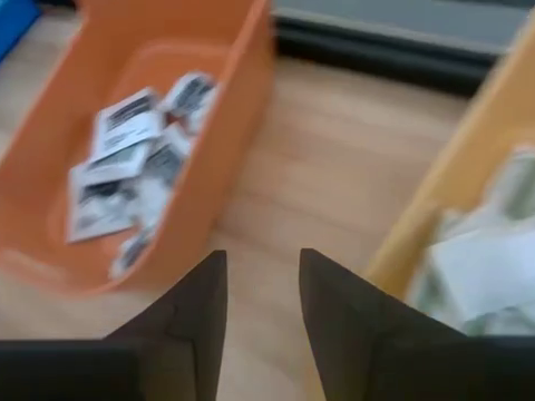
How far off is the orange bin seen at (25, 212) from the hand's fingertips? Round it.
0.19 m
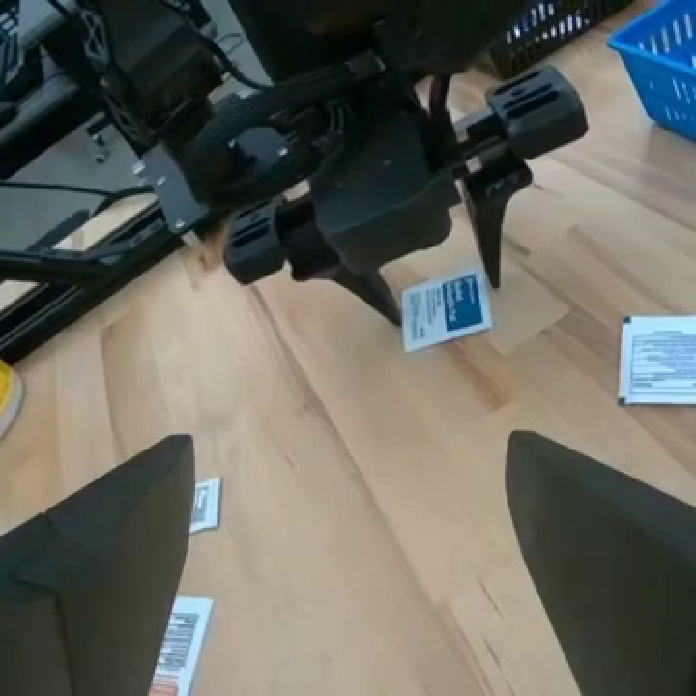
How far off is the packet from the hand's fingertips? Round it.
0.26 m
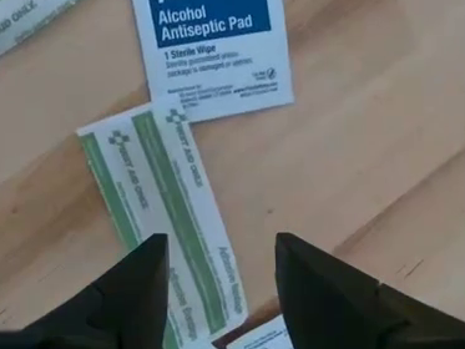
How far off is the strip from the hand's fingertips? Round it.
0.04 m
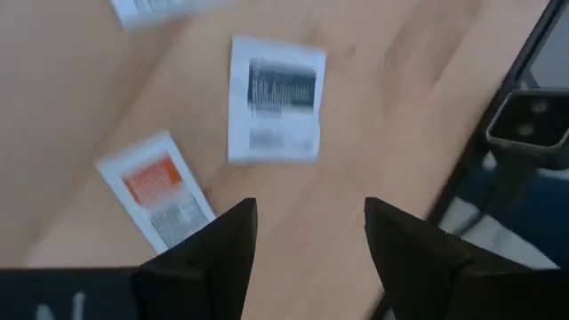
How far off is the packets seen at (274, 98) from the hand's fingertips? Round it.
0.06 m
